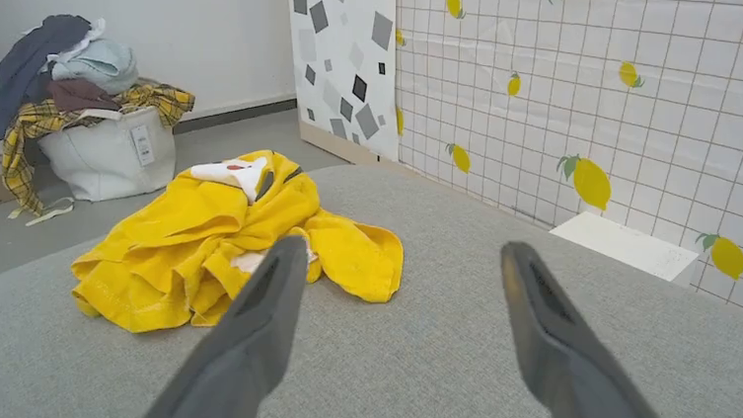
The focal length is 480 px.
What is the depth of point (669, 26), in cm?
74.1
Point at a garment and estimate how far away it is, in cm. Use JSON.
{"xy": [198, 249], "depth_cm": 33.5}
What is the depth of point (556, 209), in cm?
100.5
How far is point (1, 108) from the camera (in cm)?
117.1
